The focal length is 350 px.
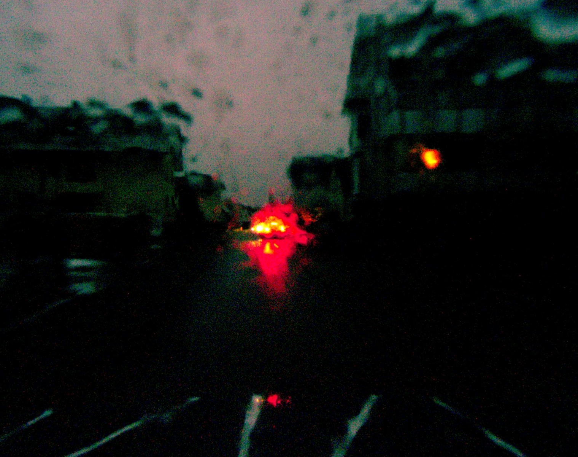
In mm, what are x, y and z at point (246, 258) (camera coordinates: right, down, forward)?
(-1897, 1277, 14906)

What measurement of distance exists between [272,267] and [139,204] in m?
15.4

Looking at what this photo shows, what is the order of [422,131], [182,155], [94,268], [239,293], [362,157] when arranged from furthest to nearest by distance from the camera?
1. [182,155]
2. [362,157]
3. [422,131]
4. [94,268]
5. [239,293]

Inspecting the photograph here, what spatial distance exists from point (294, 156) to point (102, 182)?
96.7 ft

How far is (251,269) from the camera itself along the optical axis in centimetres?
1113

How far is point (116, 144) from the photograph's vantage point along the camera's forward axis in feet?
75.1

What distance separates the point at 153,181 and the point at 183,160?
1002 cm

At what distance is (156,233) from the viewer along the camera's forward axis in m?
20.9

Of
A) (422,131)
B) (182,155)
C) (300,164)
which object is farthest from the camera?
(300,164)

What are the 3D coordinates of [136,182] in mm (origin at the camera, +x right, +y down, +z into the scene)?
(-10781, -3227, 23317)

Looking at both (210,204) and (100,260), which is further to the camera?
(210,204)

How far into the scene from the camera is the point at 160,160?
23591 mm

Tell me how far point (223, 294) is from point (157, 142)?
771 inches

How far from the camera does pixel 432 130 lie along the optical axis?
17.1 meters

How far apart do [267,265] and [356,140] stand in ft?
45.2

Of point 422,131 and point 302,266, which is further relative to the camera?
point 422,131

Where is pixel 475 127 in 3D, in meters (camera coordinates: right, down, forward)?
(8.67, -4.75, 17.14)

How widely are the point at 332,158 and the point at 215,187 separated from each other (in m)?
18.2

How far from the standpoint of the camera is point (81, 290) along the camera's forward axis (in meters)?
7.14

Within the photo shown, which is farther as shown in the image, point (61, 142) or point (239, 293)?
point (61, 142)

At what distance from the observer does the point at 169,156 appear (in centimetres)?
2711

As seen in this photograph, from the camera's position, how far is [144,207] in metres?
23.6

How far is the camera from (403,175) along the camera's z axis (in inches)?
651
